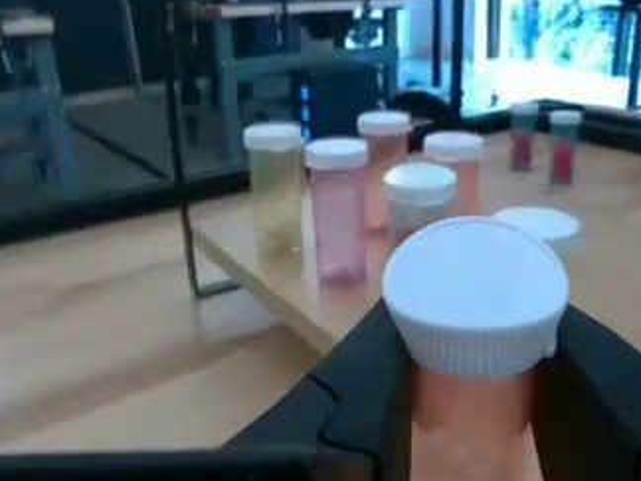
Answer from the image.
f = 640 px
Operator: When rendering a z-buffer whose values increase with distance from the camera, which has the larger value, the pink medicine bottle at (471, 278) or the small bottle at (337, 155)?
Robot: The small bottle
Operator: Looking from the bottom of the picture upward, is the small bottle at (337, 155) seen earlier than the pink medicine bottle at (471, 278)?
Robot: No
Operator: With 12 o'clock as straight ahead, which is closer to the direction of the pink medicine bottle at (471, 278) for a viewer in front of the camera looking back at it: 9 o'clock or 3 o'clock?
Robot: 9 o'clock
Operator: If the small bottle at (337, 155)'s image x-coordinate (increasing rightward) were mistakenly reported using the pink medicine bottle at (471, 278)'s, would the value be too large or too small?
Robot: Too large
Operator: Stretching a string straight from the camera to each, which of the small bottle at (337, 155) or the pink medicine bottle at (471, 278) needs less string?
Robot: The pink medicine bottle
